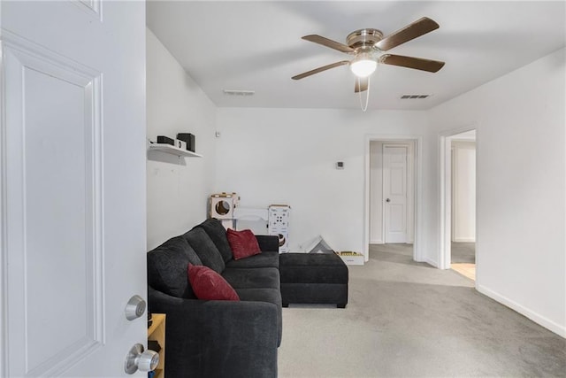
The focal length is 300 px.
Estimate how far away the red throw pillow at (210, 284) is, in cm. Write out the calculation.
Opposite edges: (188, 263), (239, 300)
Actual span ~ 39.5 cm
Apparent span = sqrt((239 - 188)**2 + (300 - 263)**2) = 63 px
Distance from the camera = focal length * actual span / apparent span = 300 * 39.5 / 63 = 188.1 cm
